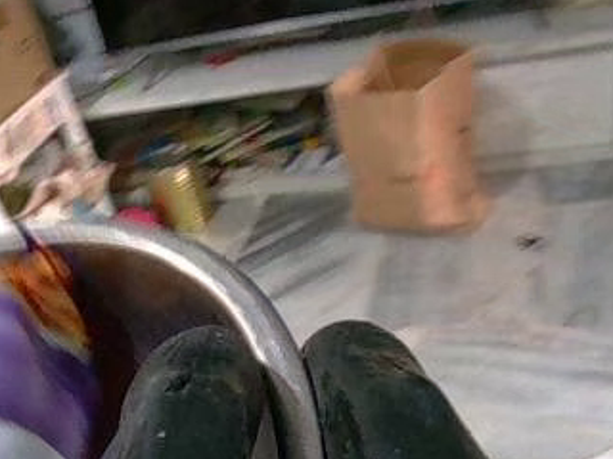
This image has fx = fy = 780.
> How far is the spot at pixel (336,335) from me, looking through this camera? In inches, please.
3.5 inches
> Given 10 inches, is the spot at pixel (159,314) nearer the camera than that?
Yes
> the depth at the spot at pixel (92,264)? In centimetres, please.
12.8 centimetres
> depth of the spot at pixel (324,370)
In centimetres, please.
8.5 centimetres
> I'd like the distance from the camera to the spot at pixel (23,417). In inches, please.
4.3 inches
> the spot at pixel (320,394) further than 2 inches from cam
Yes
